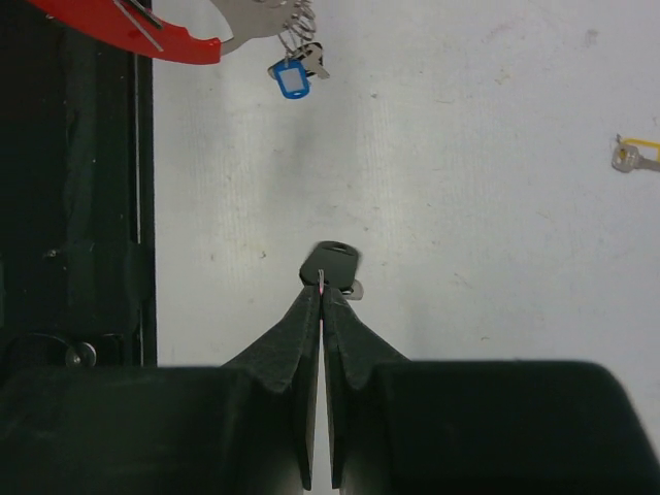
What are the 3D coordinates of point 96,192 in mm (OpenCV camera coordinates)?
(-231, -54, 402)

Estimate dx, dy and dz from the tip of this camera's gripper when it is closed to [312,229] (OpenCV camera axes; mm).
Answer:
(-11, -35, 244)

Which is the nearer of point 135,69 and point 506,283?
point 506,283

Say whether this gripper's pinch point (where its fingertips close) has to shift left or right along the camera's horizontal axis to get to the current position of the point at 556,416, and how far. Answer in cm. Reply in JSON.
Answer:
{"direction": "right", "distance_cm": 2.1}

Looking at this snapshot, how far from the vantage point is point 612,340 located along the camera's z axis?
0.38 m

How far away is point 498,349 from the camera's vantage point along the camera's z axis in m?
0.38

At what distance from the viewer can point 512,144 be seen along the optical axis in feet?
1.29

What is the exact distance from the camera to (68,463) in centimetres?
2.9

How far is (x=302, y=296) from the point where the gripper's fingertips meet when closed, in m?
0.02

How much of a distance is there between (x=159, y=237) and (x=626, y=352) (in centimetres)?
46.0

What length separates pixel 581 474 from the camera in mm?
29

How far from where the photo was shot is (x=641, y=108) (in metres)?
0.39

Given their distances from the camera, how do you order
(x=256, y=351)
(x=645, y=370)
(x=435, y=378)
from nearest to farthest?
(x=435, y=378) < (x=256, y=351) < (x=645, y=370)

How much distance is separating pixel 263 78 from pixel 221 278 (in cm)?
20.3

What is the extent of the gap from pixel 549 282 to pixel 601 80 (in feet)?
0.67

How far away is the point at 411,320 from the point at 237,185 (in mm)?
213

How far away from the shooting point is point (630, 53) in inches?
15.57

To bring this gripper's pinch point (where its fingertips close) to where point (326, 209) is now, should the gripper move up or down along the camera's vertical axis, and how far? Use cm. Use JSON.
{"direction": "up", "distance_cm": 5.4}

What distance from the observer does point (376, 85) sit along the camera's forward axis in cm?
40.0

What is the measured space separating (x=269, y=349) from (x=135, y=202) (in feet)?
1.20

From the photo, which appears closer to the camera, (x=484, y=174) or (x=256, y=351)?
(x=256, y=351)

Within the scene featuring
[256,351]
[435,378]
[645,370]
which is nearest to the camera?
[435,378]

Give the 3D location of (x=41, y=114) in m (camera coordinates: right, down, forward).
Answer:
(-0.291, -0.133, 0.408)

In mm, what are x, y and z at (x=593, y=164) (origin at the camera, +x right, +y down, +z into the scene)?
(257, -79, 390)

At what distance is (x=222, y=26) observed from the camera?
0.41 meters

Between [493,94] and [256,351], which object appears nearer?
[256,351]

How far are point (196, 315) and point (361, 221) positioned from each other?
18.3cm
